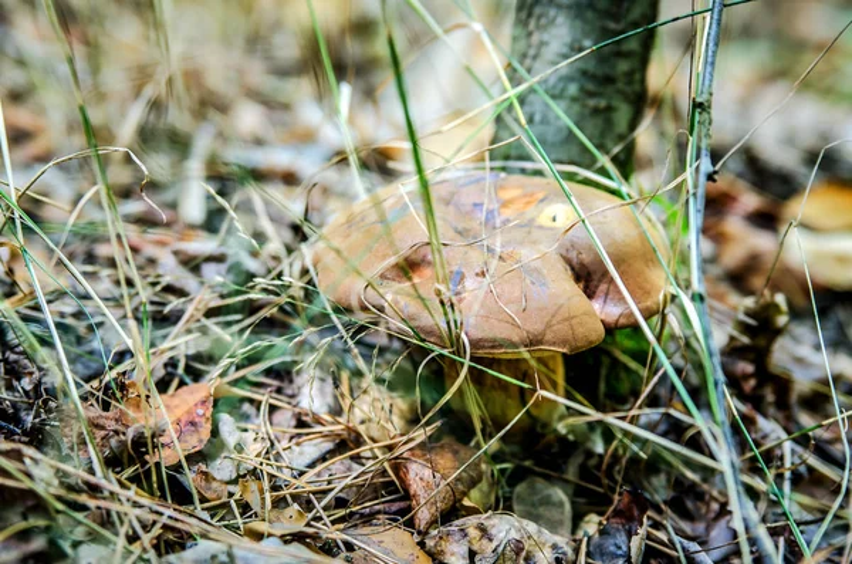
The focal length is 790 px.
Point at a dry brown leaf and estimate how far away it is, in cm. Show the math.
Location: (152, 419)
Endpoints: (67, 434), (210, 415)
Span in the image = √((210 − 67)² + (434 − 415)²) = 144 px
True span ≈ 4.1 cm
Distance = focal length × true span ÷ span in the image = 790 × 4.1 ÷ 144 = 22.5 cm
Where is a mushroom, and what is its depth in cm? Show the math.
Location: (496, 276)
Endpoints: (317, 253), (661, 296)
Span in the image = √((661 − 317)² + (296 − 253)²) = 347 px
True span ≈ 10.2 cm
Distance = focal length × true span ÷ span in the image = 790 × 10.2 ÷ 347 = 23.2 cm
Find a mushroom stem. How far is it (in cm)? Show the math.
Location: (510, 392)
Endpoints: (446, 382), (564, 392)
Span in the image = √((564 − 446)² + (392 − 382)²) = 118 px
True span ≈ 3.9 cm
Distance = focal length × true span ÷ span in the image = 790 × 3.9 ÷ 118 = 26.1 cm
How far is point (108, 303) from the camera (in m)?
0.27
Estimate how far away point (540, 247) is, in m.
0.23
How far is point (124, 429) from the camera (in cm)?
21.2
